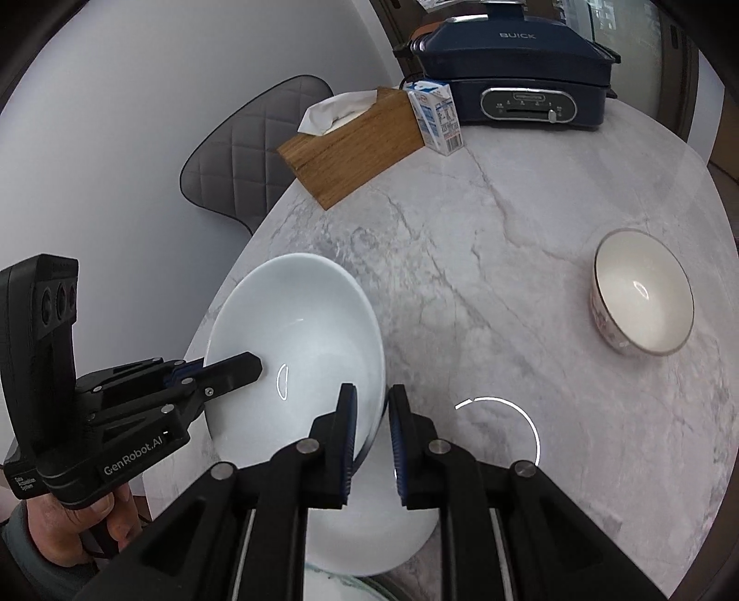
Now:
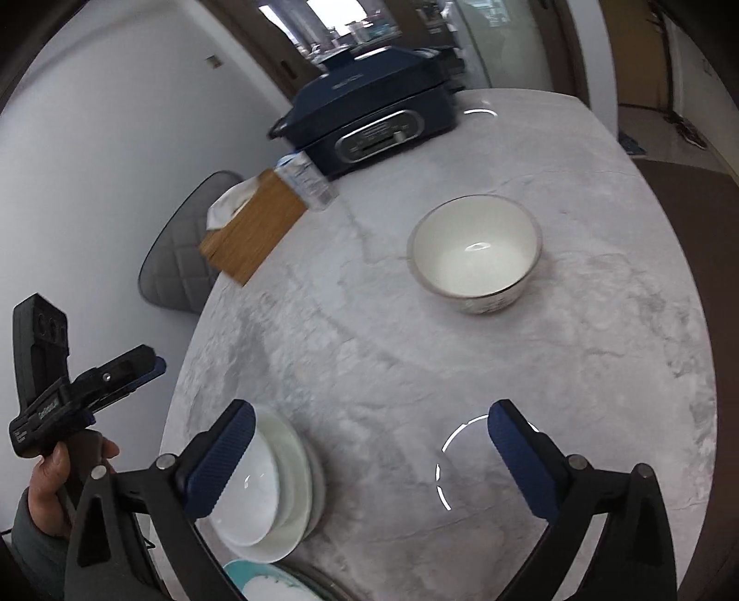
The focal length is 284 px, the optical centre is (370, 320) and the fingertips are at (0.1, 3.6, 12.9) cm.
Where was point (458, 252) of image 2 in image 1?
[625, 284]
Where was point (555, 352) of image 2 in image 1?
[657, 410]
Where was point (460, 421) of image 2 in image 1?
[577, 453]
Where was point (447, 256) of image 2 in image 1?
[614, 281]
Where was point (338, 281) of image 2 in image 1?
[470, 250]
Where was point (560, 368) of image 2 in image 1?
[657, 426]
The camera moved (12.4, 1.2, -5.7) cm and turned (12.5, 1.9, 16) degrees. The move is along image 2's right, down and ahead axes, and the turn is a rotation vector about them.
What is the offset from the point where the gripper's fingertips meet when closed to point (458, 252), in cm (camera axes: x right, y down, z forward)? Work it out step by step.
In image 1: (625, 284)
Lens distortion: too large to triangulate
Estimated depth ≈ 26.8 cm
Right of the camera ≈ 8.7 cm
Down from the camera ≈ -6.7 cm
From the fingertips = (right, down, depth) - fingertips = (8.7, -6.7, 26.8) - (0.1, 3.6, 12.9) = (8.6, -10.3, 13.9) cm
Between the fingers? no
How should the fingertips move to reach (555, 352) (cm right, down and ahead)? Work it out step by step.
In image 1: (657, 410)
Lens distortion: too large to triangulate
Estimated depth ≈ 20.0 cm
Right of the camera ≈ 15.4 cm
Down from the camera ≈ 2.7 cm
From the fingertips = (right, down, depth) - fingertips = (15.4, 2.7, 20.0) - (0.1, 3.6, 12.9) = (15.3, -0.9, 7.1) cm
Between the fingers? no
